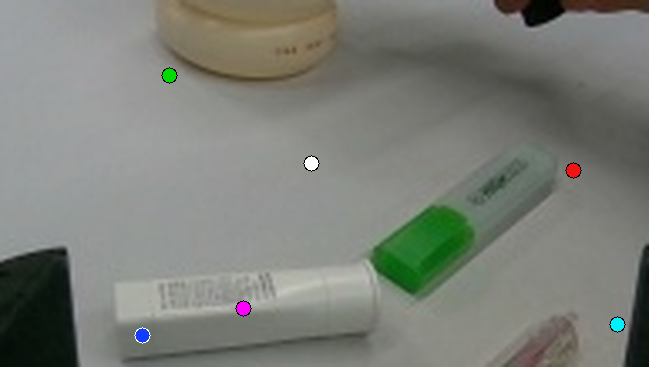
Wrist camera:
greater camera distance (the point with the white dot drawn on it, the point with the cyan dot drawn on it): the point with the white dot drawn on it
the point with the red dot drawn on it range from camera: 373 mm
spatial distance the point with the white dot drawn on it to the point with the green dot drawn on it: 100 mm
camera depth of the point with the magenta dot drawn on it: 237 mm
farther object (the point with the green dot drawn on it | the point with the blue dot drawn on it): the point with the green dot drawn on it
